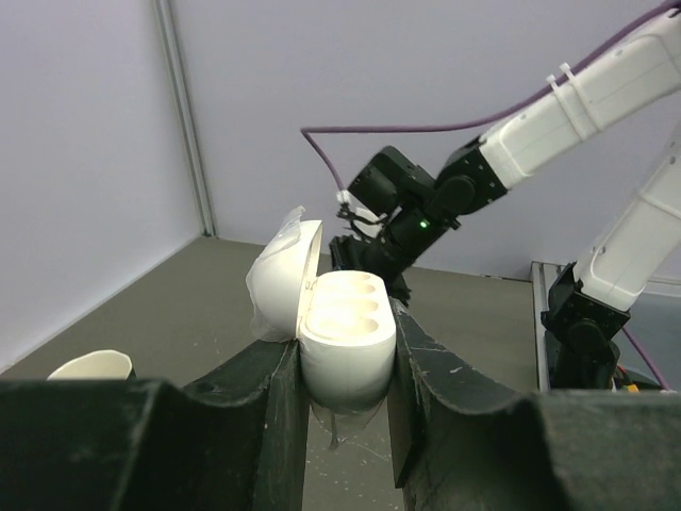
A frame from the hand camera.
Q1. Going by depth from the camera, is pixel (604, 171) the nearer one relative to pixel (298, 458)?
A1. No.

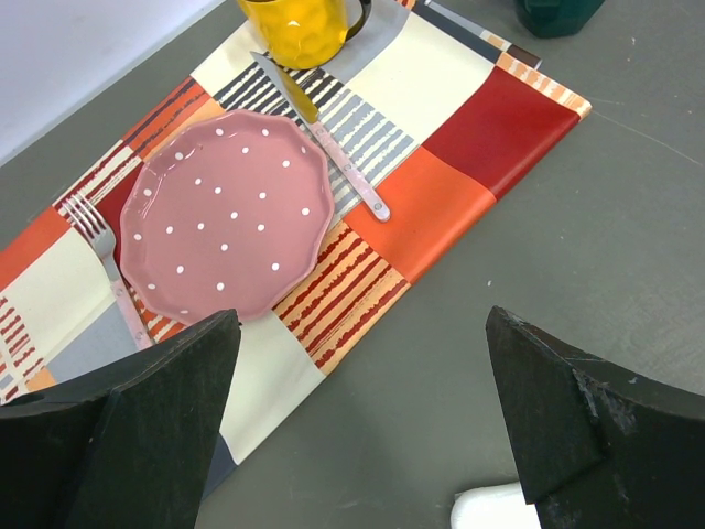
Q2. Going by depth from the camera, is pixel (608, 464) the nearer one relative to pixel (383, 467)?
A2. Yes.

